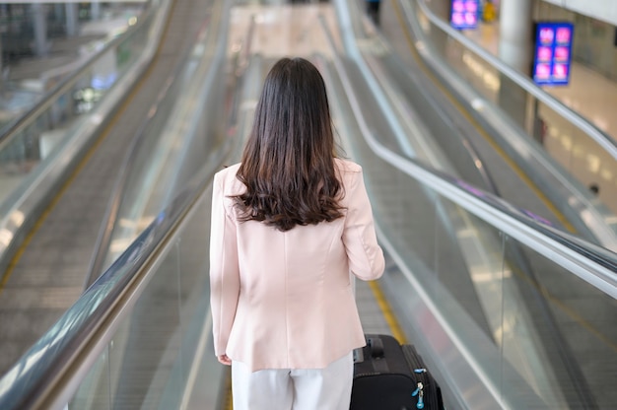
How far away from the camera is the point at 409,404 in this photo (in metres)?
3.47

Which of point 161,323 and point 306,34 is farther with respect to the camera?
point 306,34

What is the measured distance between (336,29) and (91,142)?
8038 millimetres

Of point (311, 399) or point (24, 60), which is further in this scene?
point (24, 60)

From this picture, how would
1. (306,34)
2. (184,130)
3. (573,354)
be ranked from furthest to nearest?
(306,34) > (184,130) > (573,354)

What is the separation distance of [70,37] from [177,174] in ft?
44.0

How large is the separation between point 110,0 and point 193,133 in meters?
10.2

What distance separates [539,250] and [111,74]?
10788 millimetres

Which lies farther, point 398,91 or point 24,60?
point 24,60

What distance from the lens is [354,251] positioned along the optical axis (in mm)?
2631

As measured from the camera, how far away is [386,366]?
139 inches

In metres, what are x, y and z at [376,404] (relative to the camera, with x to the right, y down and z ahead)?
(0.25, 0.73, 3.46)

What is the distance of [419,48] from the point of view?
14852 millimetres

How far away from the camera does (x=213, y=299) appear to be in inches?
106

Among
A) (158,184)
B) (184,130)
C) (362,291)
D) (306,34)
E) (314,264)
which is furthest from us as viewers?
(306,34)

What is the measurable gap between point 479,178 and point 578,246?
19.1 feet

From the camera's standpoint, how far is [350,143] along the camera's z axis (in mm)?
11625

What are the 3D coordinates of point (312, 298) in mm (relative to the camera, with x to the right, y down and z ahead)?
(12, 260, 2645)

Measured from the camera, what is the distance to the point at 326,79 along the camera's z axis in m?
14.4

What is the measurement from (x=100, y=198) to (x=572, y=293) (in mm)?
7105

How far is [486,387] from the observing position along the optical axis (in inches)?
170

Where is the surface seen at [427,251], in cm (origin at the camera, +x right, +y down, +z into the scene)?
(77, 30, 616)

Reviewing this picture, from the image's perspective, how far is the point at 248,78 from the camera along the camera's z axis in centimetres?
1513
